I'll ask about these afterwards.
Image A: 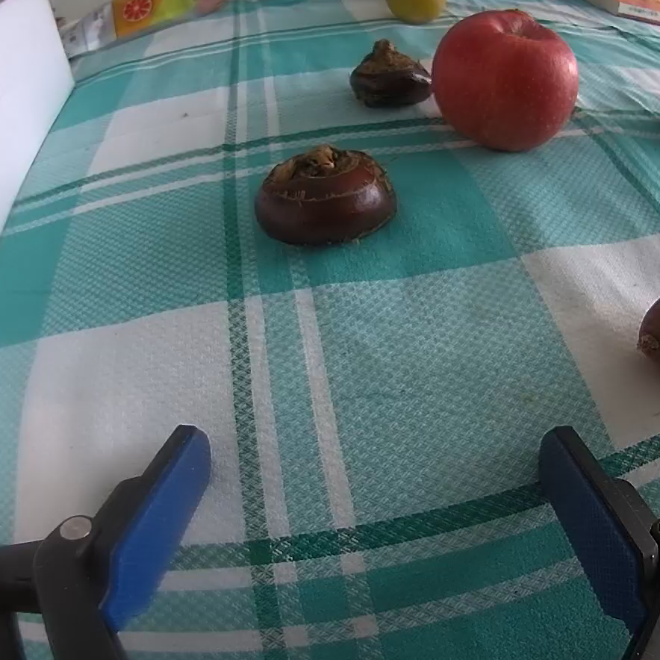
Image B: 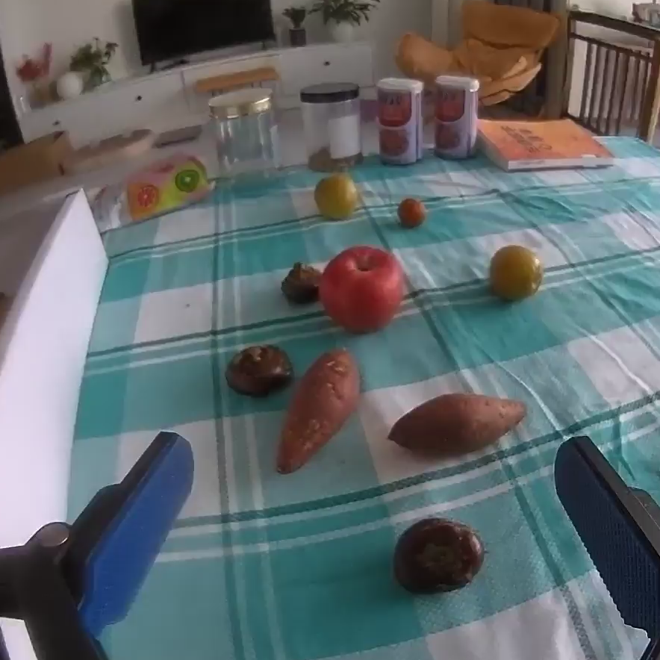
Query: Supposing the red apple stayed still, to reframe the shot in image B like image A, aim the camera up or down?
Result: down
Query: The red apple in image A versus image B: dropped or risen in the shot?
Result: risen
